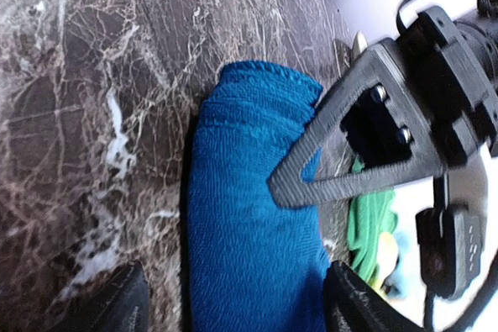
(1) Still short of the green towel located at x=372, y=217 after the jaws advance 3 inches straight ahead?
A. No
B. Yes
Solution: B
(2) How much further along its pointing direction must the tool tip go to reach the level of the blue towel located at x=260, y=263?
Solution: 0.2 inches
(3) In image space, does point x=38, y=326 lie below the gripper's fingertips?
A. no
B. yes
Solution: B
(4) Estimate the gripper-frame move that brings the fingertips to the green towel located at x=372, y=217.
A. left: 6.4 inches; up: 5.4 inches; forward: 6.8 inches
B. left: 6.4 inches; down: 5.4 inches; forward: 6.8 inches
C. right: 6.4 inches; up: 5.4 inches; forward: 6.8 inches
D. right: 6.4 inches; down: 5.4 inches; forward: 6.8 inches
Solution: D
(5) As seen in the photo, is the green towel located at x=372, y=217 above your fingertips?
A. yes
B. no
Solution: A
